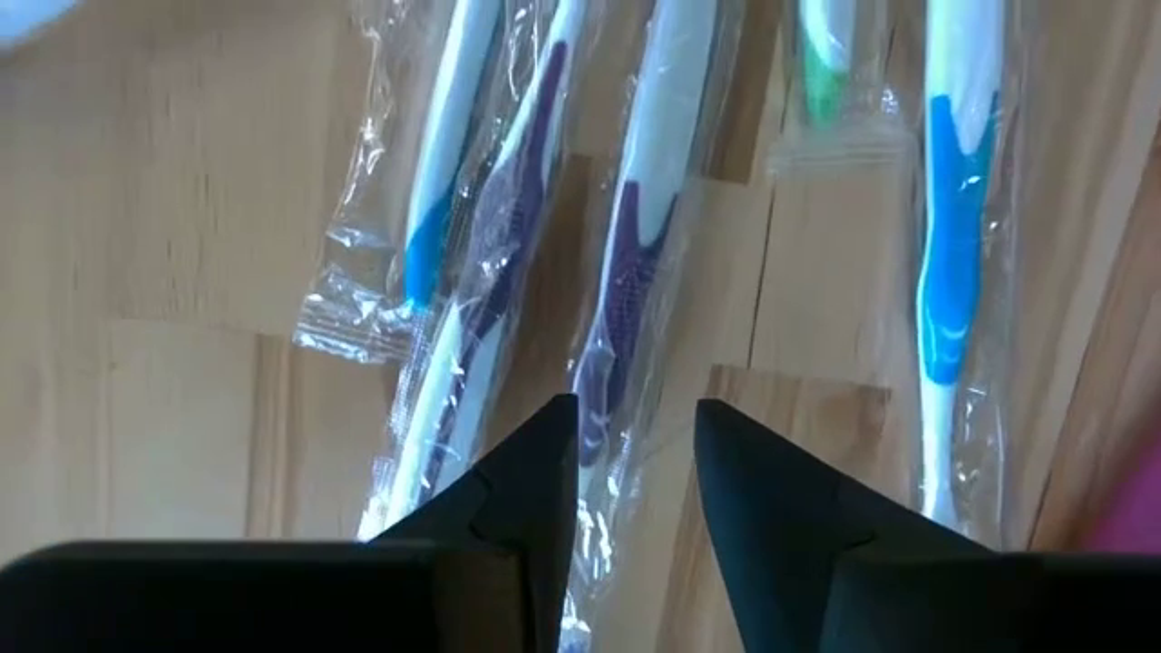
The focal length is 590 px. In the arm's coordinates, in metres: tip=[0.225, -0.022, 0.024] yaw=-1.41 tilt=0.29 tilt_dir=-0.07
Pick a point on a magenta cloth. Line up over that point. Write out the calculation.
Magenta cloth: pixel (1127, 534)
Spot straight below the gripper: (625, 413)
Gap right in the picture: about 0.117 m
Gap up in the picture: about -0.030 m
Picture right, in the arm's axes = (cos(yaw), sin(yaw)) = (cos(-1.41), sin(-1.41)) = (0.160, -0.987)
Picture up, in the arm's axes = (-sin(yaw), cos(yaw)) = (0.987, 0.160)
Move = gap right * picture right + gap up * picture up = 0.117 * (0.160, -0.987) + (-0.030) * (0.987, 0.160) = (-0.011, -0.120) m
Target = tip + move = (0.225, -0.022) + (-0.011, -0.120) = (0.214, -0.142) m
Length of the move = sqrt((-0.011)^2 + (-0.120)^2) = 0.121 m
Lined up already (within 0.02 m)? 0.121 >= 0.02, so no
